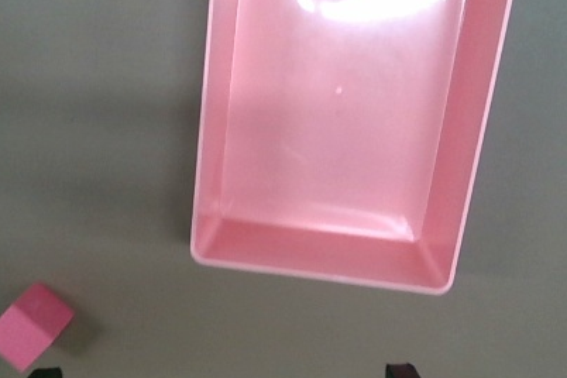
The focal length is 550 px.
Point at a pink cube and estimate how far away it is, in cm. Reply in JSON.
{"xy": [27, 327], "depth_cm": 59.0}
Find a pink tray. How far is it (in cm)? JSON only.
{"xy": [360, 13], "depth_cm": 53.3}
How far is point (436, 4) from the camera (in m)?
0.52
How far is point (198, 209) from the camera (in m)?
0.51
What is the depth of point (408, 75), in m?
0.54
